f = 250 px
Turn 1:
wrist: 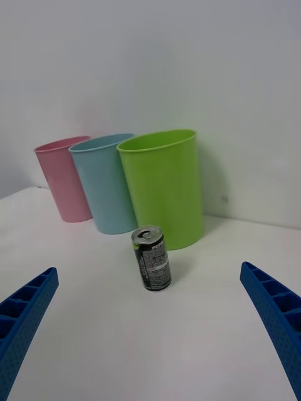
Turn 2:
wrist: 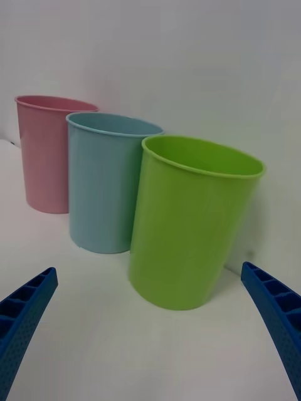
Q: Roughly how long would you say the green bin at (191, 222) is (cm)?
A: close to 26.8 cm
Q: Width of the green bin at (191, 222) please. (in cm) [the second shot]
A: Somewhere near 13.8 cm.
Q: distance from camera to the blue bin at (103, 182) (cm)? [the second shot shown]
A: 38.4 cm.
